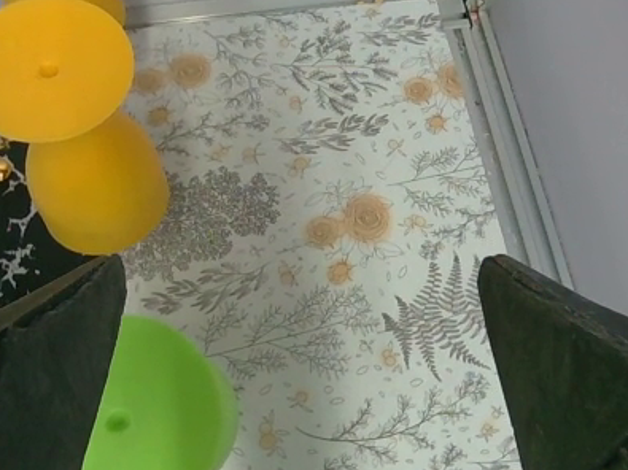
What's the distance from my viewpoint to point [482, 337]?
The camera is 53.7 centimeters from point [482, 337].

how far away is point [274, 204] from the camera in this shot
That's 55.8 centimeters.

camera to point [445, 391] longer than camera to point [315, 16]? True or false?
False.

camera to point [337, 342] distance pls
The camera is 52.8 centimeters from point [337, 342].

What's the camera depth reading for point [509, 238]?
56.6 centimeters or so.

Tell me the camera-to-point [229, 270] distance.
Somewhere near 53.8 centimeters.

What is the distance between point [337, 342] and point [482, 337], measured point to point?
~12.3 centimeters

